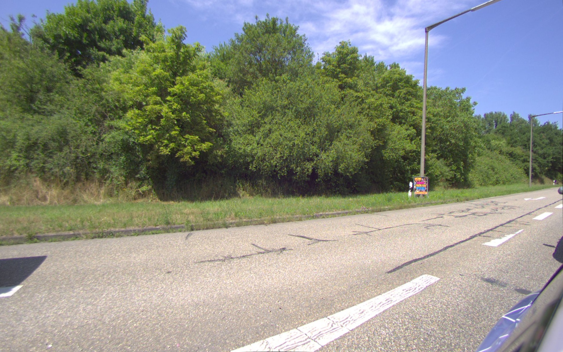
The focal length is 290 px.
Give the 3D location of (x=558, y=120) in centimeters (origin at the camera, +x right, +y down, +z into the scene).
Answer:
(6433, -1146, 6671)

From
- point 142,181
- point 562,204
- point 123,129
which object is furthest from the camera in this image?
point 562,204

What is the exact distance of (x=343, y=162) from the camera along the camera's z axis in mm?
14003

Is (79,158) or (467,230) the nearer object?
(467,230)

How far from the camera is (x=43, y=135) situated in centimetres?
1166

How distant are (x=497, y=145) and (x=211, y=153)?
5845 cm

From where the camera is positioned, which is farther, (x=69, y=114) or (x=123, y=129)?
(x=69, y=114)

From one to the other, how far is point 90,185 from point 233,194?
6.26 metres

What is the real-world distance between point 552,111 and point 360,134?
34491 millimetres

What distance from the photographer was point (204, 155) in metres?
14.4

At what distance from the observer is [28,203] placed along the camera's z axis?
11.0 metres

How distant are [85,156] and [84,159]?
2309mm

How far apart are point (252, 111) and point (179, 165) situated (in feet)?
17.4

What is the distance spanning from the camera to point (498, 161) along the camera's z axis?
143 feet

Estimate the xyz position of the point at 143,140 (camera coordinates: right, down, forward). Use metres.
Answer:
(-5.41, -1.25, 11.72)

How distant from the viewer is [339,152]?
45.4ft

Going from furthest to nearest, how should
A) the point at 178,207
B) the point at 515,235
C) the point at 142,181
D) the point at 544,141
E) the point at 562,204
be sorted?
the point at 544,141
the point at 562,204
the point at 142,181
the point at 178,207
the point at 515,235

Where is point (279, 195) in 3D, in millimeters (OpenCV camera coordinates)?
(99, 1229, 16280)

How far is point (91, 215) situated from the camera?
7736 millimetres

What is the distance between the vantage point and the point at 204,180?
51.5 feet

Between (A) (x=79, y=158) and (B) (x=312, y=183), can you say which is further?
(B) (x=312, y=183)

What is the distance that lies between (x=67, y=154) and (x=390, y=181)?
2058cm

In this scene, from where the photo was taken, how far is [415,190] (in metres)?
15.4
